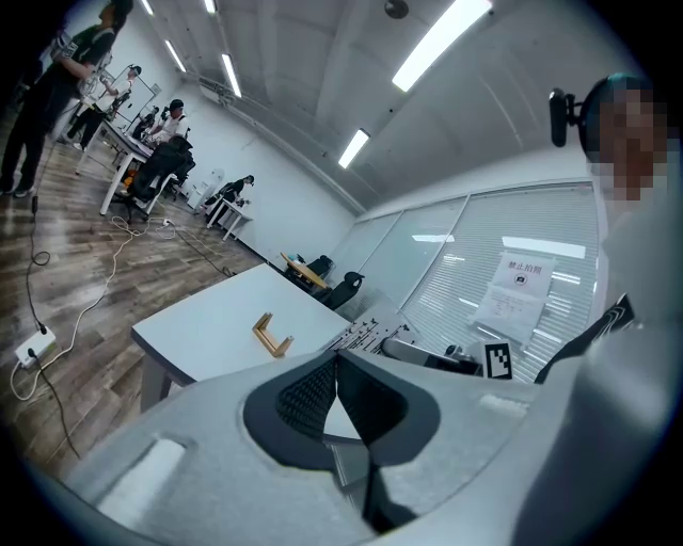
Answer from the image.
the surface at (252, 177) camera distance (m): 3.6
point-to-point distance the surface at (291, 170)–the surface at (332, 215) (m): 1.8
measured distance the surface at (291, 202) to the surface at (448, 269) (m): 4.2
